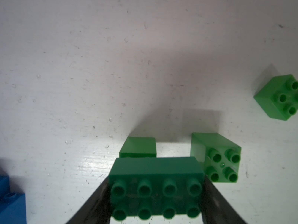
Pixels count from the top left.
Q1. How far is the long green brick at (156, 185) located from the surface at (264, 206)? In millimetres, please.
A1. 174

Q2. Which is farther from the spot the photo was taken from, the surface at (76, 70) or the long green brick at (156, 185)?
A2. surface at (76, 70)

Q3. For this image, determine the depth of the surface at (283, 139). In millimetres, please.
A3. 142

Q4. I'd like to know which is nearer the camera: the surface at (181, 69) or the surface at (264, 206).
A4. surface at (181, 69)

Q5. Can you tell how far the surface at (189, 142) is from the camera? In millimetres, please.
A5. 144

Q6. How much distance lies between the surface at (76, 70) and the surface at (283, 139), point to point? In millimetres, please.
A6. 247

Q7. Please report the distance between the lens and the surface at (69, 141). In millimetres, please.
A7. 144

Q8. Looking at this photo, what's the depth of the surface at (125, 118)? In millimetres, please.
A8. 140

